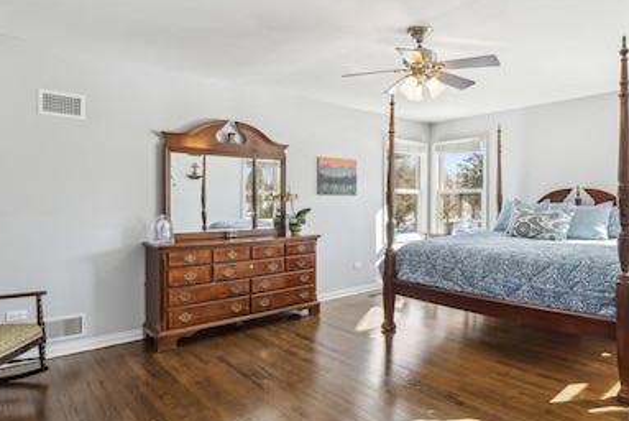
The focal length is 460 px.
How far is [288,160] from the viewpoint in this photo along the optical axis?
17.1 ft

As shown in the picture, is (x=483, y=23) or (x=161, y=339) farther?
(x=161, y=339)

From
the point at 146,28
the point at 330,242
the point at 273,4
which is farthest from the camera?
the point at 330,242

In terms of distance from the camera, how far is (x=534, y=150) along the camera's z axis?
5392 mm

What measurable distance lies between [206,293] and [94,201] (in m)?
1.20

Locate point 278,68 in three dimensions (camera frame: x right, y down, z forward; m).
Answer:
(-0.30, -1.29, 4.17)

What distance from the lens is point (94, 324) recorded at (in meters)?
4.04

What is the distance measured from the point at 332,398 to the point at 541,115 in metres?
4.33

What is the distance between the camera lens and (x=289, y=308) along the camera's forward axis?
4.71 m

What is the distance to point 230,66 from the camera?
4.19m

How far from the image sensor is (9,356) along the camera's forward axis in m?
3.03

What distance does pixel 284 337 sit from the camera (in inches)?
163

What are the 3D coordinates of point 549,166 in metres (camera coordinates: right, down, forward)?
(2.87, -0.53, 5.25)

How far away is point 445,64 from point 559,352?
7.96 ft

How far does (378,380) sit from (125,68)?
3323 millimetres

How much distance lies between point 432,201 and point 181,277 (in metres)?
4.00

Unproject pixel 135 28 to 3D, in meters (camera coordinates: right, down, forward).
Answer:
(-1.23, -1.28, 3.35)

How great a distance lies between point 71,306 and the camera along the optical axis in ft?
12.9

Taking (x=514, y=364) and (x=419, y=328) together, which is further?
(x=419, y=328)

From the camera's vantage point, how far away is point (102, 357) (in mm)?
3793

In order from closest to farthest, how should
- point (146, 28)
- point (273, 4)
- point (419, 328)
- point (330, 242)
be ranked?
1. point (273, 4)
2. point (146, 28)
3. point (419, 328)
4. point (330, 242)

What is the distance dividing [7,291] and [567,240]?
15.4 ft

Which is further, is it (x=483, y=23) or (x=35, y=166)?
(x=35, y=166)
